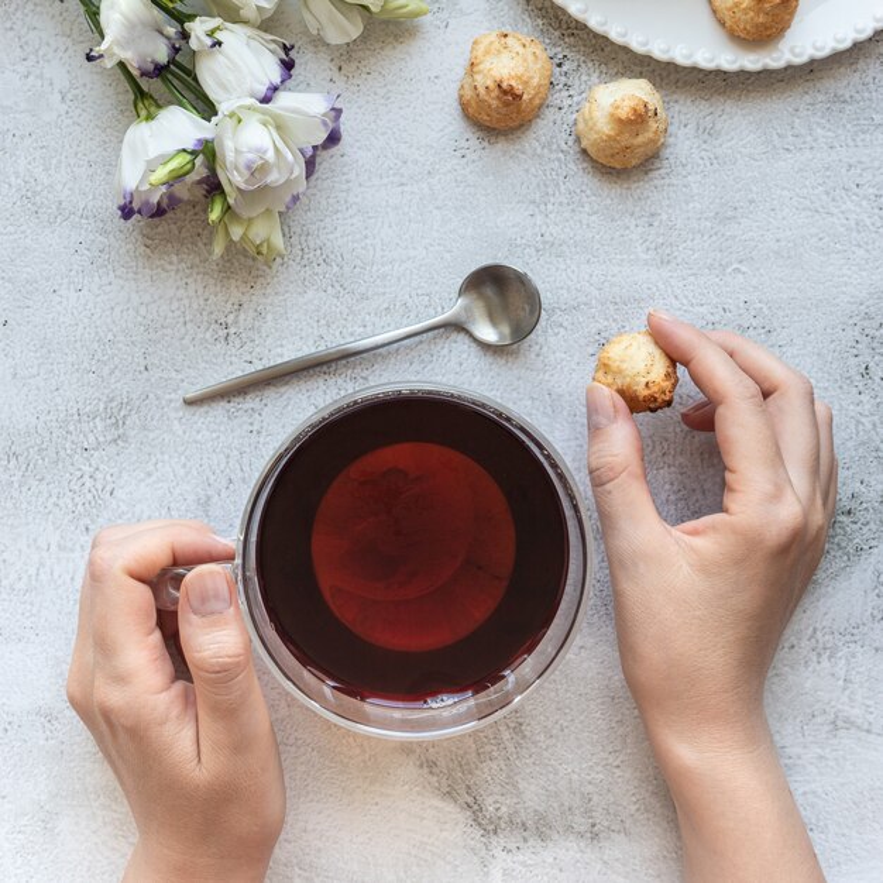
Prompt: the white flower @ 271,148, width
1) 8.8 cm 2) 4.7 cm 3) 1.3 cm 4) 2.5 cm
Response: 2)

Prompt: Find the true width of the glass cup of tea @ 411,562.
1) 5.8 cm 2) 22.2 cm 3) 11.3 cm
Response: 3)

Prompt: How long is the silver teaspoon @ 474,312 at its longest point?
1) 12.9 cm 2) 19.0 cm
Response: 1)

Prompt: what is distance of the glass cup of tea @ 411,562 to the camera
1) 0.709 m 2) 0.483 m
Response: 2)

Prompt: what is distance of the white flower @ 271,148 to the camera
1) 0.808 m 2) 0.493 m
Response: 2)

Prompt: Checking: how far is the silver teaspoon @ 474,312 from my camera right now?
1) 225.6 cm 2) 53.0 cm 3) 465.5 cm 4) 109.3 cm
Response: 2)

